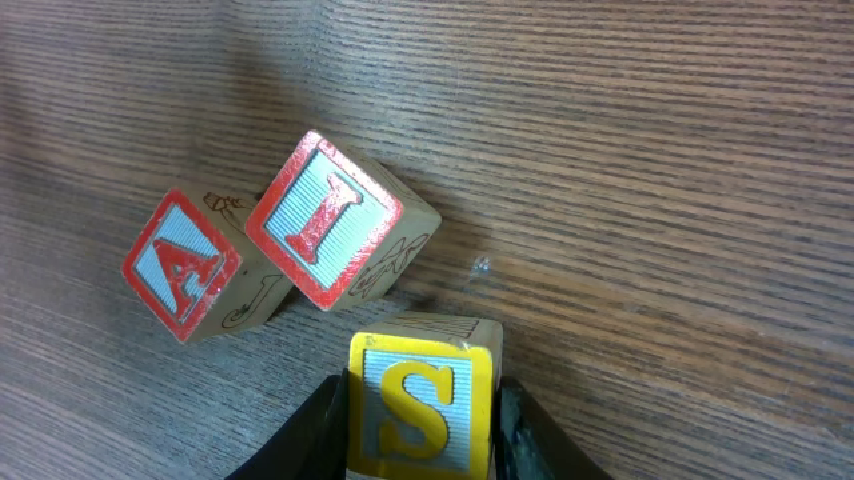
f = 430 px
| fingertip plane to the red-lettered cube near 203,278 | 1.9 centimeters |
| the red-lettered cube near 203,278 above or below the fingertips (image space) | Above |
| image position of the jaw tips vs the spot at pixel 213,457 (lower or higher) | Higher |
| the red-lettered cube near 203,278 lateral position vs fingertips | Left 5.3 centimeters |
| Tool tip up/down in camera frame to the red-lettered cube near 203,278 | Up |
